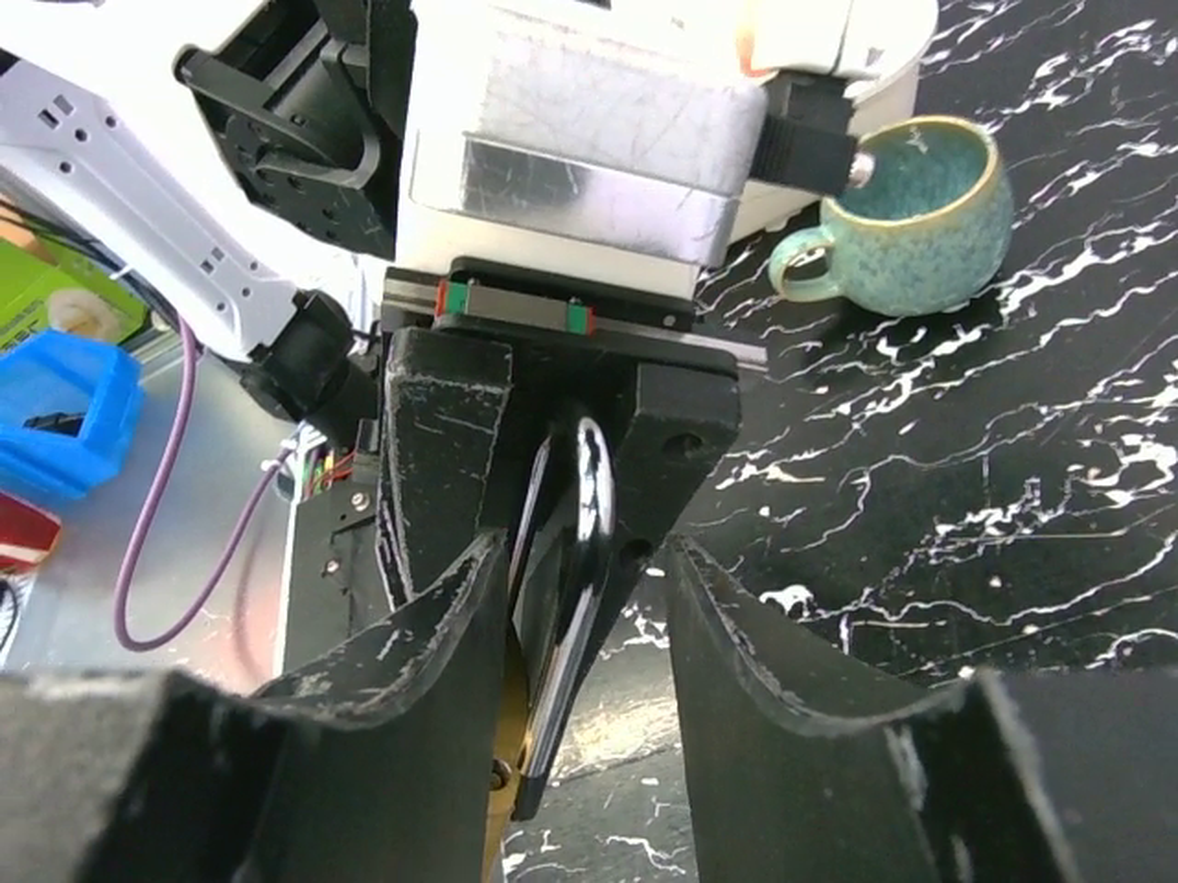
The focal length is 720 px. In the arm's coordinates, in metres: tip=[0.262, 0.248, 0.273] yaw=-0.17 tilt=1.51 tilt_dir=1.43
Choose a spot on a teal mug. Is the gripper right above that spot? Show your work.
Teal mug: at (913, 240)
Going straight down, the gripper lands at: (587, 543)
Offset right in the image ~ 0.119 m
Offset up in the image ~ 0.254 m
Image right, in the arm's axes = (cos(yaw), sin(yaw)) = (cos(-0.17), sin(-0.17)) = (0.986, -0.169)
Image up, in the arm's axes = (-sin(yaw), cos(yaw)) = (0.169, 0.986)
Move = offset right * image right + offset up * image up = 0.119 * (0.986, -0.169) + 0.254 * (0.169, 0.986) = (0.160, 0.230) m
Goal = tip + move = (0.262, 0.248) + (0.160, 0.230) = (0.422, 0.478) m
Length of the move = sqrt(0.160**2 + 0.230**2) = 0.280 m
Lined up (within 0.02 m)? 0.280 >= 0.02, so no
